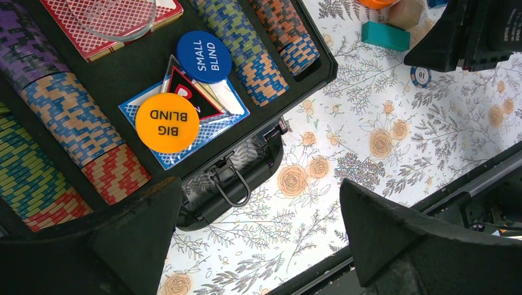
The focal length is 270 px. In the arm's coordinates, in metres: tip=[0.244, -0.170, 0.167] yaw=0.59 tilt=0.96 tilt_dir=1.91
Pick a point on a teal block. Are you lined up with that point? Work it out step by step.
Teal block: at (385, 36)
Going straight down, the gripper lands at: (221, 174)
Offset right in the image ≈ 0.233 m
Offset up in the image ≈ 0.187 m
Image right, in the arm's axes = (cos(yaw), sin(yaw)) = (cos(0.59), sin(0.59)) = (0.831, 0.556)
Image up, in the arm's axes = (-sin(yaw), cos(yaw)) = (-0.556, 0.831)
Move = offset right × image right + offset up × image up = 0.233 × (0.831, 0.556) + 0.187 × (-0.556, 0.831) = (0.090, 0.285) m
New position = tip + move = (0.244, -0.170) + (0.090, 0.285) = (0.334, 0.115) m
Distance to move = √(0.090² + 0.285²) = 0.299 m
Lined up (within 0.02 m)? 0.299 ≥ 0.02, so no
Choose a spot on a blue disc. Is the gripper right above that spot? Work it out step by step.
Blue disc: at (204, 55)
Going straight down, the gripper lands at: (221, 174)
Offset right in the image ≈ -0.021 m
Offset up in the image ≈ 0.104 m
Image right, in the arm's axes = (cos(yaw), sin(yaw)) = (cos(0.59), sin(0.59)) = (0.831, 0.556)
Image up, in the arm's axes = (-sin(yaw), cos(yaw)) = (-0.556, 0.831)
Move = offset right × image right + offset up × image up = -0.021 × (0.831, 0.556) + 0.104 × (-0.556, 0.831) = (-0.075, 0.075) m
New position = tip + move = (0.244, -0.170) + (-0.075, 0.075) = (0.169, -0.095) m
Distance to move = √((-0.075)² + 0.075²) = 0.106 m
Lined up (within 0.02 m)? 0.106 ≥ 0.02, so no
